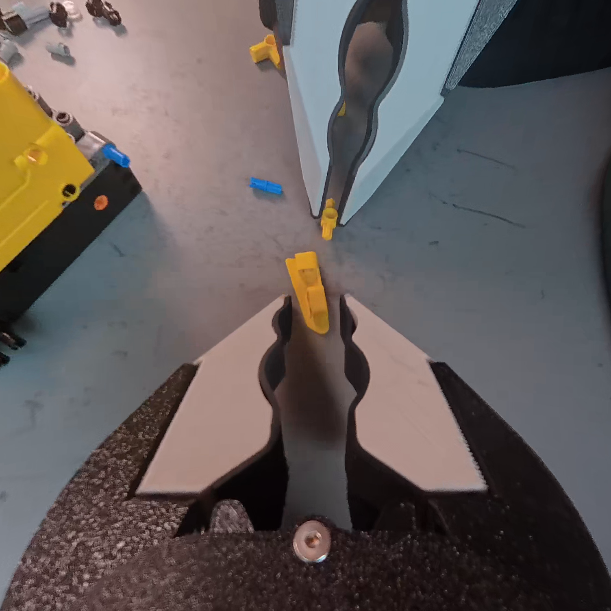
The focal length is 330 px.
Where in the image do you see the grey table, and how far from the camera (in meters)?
[480,281], 0.168 meters

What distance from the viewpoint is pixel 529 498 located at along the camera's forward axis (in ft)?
0.188

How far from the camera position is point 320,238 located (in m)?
0.169

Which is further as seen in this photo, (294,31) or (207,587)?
(294,31)

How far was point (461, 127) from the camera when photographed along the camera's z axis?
199 mm

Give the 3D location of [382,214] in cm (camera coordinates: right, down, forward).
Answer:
(4.2, -4.7, 17.6)

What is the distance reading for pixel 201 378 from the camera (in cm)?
9.0

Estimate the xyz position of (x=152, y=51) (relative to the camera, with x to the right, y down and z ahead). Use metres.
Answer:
(-0.083, -0.137, 0.198)

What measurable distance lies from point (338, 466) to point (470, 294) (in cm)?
10.7

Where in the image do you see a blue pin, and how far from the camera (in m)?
(265, 186), 0.170 m

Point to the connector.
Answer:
(327, 222)

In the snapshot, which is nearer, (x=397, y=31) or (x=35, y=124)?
(x=35, y=124)

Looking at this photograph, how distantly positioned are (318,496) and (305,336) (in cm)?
6.9

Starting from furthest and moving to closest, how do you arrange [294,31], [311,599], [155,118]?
[155,118] > [294,31] > [311,599]

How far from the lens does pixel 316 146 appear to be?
143 mm

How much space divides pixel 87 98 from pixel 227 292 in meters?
0.128

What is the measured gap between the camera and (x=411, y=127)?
140 millimetres

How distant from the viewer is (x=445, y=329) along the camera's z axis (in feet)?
0.520

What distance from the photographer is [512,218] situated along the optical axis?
181 mm

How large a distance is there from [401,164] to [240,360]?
0.149 meters
